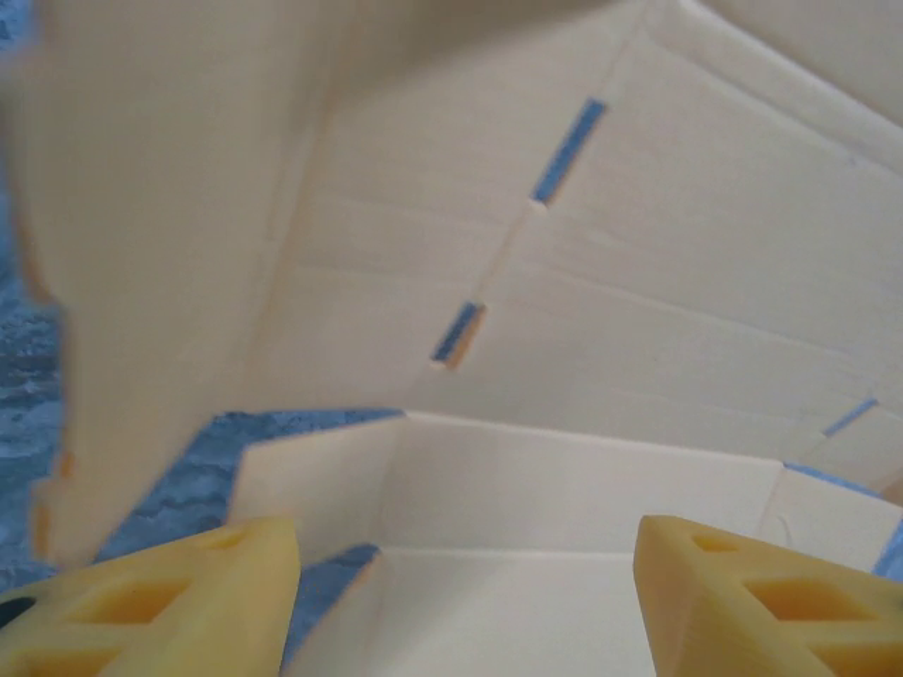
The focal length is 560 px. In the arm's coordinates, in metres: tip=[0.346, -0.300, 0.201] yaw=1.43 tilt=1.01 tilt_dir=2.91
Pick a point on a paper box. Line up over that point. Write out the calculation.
Paper box: at (569, 217)
Going straight down, the gripper lands at: (430, 599)
Gap right in the image ≈ 0.015 m
Gap up in the image ≈ 0.053 m
Image right, in the arm's axes = (cos(yaw), sin(yaw)) = (cos(1.43), sin(1.43)) = (0.140, 0.990)
Image up, in the arm's axes = (-sin(yaw), cos(yaw)) = (-0.990, 0.140)
Move = gap right * image right + gap up * image up = 0.015 * (0.140, 0.990) + 0.053 * (-0.990, 0.140) = (-0.050, 0.022) m
New position = tip + move = (0.346, -0.300) + (-0.050, 0.022) = (0.296, -0.278) m
Distance to move = sqrt((-0.050)^2 + 0.022^2) = 0.055 m
Already lined up (within 0.02 m)? 0.055 >= 0.02, so no
